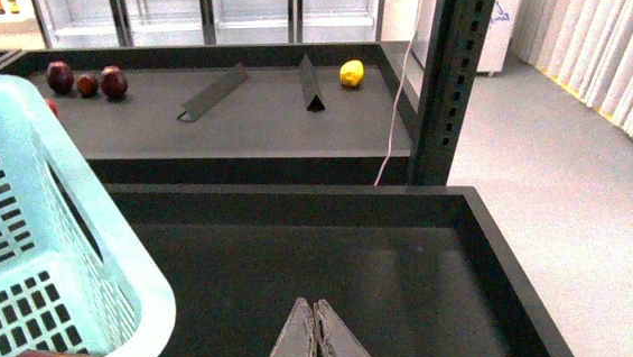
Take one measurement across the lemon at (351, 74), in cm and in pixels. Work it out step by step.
True size ≈ 8.5 cm
Edges: (351, 60), (351, 89)
Size in pixels = 89 - 60 = 29 px
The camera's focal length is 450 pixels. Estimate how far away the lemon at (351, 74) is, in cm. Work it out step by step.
Distance from the camera = focal length * true size / size in pixels = 450 * 8.5 / 29 = 131.9 cm
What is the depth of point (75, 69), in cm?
142.6
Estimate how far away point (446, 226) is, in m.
0.759
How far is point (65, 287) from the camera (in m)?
0.451
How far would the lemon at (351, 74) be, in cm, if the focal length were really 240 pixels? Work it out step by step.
Distance from the camera = focal length * true size / size in pixels = 240 * 8.5 / 29 = 70.3 cm
